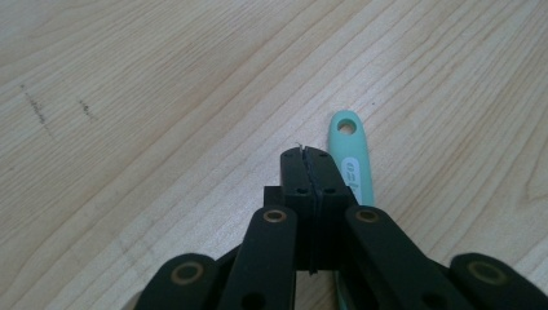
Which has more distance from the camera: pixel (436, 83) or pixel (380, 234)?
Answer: pixel (436, 83)
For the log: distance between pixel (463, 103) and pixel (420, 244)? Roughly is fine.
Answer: 66 mm
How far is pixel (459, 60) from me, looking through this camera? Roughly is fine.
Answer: 132 mm
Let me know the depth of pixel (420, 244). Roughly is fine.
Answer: 111 mm
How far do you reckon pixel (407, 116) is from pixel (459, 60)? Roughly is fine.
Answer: 39 mm
